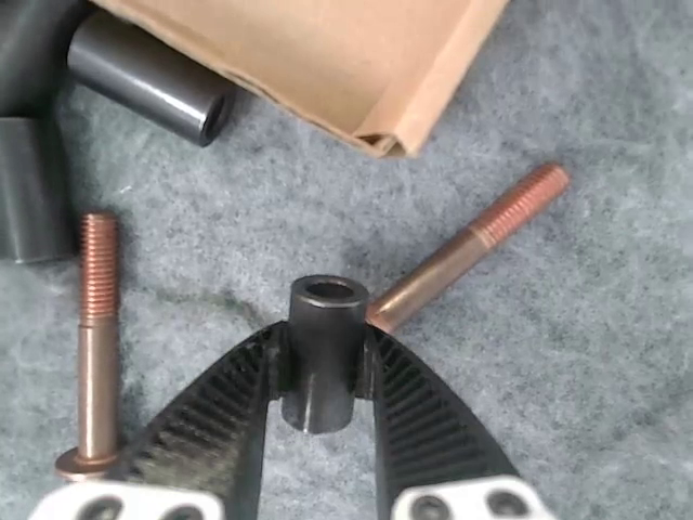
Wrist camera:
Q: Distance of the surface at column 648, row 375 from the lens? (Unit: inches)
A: 5.8 inches
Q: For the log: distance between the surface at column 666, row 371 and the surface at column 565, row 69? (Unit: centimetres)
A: 9.4 centimetres
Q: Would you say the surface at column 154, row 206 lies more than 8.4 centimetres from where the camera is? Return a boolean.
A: true
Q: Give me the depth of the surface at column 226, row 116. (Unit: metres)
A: 0.131 metres
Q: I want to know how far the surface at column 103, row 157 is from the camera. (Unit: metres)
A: 0.133 metres
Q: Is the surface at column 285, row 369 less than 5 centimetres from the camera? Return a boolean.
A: false
